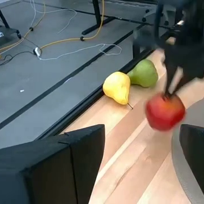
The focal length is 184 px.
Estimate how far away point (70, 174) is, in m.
0.062
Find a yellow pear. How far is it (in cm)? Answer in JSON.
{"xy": [117, 86], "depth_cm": 50.6}
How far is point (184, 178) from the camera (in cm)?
37.1
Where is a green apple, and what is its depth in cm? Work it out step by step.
Pixel: (142, 73)
Endpoints: (137, 64), (148, 87)
Size in pixels = √((148 − 137)² + (87 − 64)²) = 25 px
Physical size ≈ 8.0 cm
Distance = focal length × physical size ÷ size in pixels = 184 × 8.0 ÷ 25 = 58.9 cm
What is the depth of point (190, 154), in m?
0.093
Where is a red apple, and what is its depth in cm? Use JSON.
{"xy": [165, 111], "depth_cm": 33.3}
